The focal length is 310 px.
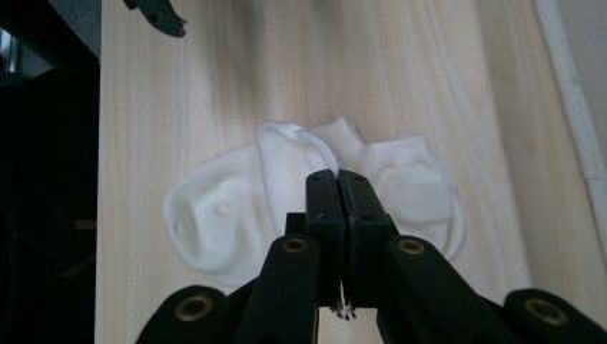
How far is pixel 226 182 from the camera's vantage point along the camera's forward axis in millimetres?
186

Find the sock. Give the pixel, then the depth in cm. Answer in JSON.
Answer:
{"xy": [215, 215], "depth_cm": 18.3}

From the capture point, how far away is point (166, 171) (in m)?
0.192

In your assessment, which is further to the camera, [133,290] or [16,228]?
[16,228]

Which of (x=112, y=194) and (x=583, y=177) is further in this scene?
(x=112, y=194)

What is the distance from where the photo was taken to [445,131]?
17.8 cm

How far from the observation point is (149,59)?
0.210 m

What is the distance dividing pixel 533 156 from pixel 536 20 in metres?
0.084

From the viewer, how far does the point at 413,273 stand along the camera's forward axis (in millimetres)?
57

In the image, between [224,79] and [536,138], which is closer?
[536,138]

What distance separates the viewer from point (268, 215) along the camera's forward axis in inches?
7.01

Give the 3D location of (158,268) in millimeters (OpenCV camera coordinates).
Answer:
(-85, 56, 181)

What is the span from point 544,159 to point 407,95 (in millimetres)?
82

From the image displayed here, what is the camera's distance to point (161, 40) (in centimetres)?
21.2

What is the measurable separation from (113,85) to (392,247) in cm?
21.8

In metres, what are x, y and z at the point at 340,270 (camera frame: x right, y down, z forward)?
(0.009, 0.023, 0.073)

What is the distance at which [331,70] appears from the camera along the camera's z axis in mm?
194

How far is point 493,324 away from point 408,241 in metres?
0.023
